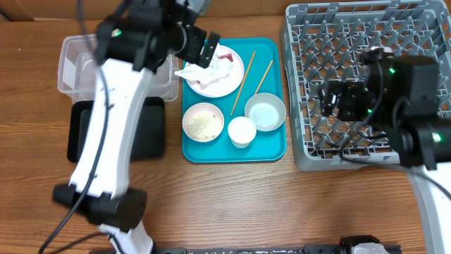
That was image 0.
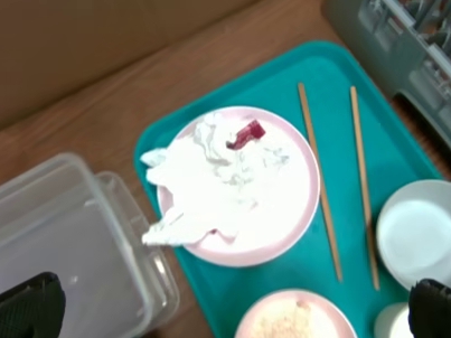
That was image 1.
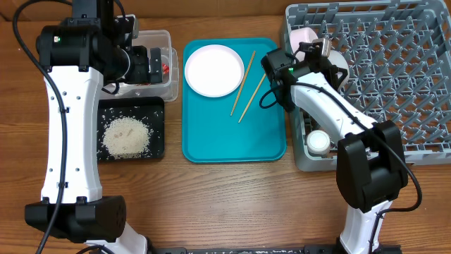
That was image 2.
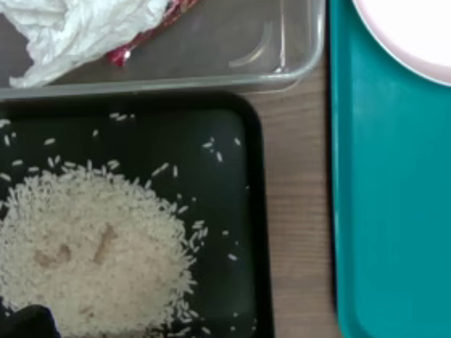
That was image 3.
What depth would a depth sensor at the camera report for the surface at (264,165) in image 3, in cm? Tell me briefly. Looks like 36.8 cm.
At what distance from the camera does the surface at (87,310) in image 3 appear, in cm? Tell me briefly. Depth: 37.6 cm.
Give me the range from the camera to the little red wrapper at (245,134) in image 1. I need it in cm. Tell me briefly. It's 41.3 cm away.
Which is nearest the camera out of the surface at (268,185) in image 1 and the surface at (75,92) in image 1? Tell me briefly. The surface at (268,185) in image 1 is nearer.
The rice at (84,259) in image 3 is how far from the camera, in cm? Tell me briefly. 37.3 cm.
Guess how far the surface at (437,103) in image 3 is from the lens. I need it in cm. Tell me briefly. The depth is 35.6 cm.
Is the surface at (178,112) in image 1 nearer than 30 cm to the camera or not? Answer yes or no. No.
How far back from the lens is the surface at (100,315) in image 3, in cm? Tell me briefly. It's roughly 37.7 cm from the lens.
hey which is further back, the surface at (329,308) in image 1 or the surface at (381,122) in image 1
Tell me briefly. The farther one is the surface at (381,122) in image 1.
